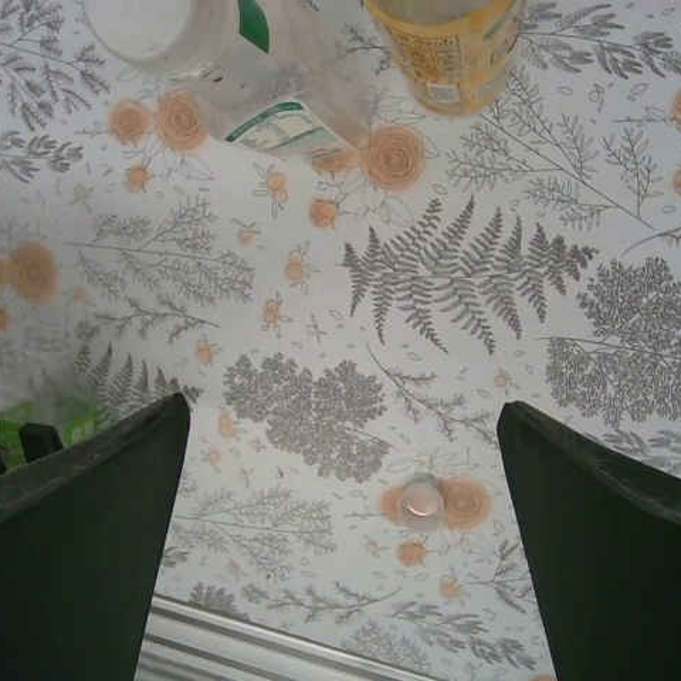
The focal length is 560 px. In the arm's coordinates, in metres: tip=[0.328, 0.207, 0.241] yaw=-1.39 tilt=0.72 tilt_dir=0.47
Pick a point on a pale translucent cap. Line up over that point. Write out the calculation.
Pale translucent cap: at (162, 36)
Spot straight below the gripper: (431, 304)
Offset right in the image ≈ -0.059 m
Offset up in the image ≈ 0.103 m
Image right, in the arm's axes = (cos(yaw), sin(yaw)) = (cos(-1.39), sin(-1.39)) = (0.180, -0.984)
Image up, in the arm's axes = (-sin(yaw), cos(yaw)) = (0.984, 0.180)
Move = offset right × image right + offset up × image up = -0.059 × (0.180, -0.984) + 0.103 × (0.984, 0.180) = (0.091, 0.077) m
Goal = tip + move = (0.328, 0.207) + (0.091, 0.077) = (0.419, 0.284) m
Distance to move = √(0.091² + 0.077²) = 0.119 m
Lined up to begin with (within 0.02 m)? 0.119 ≥ 0.02, so no
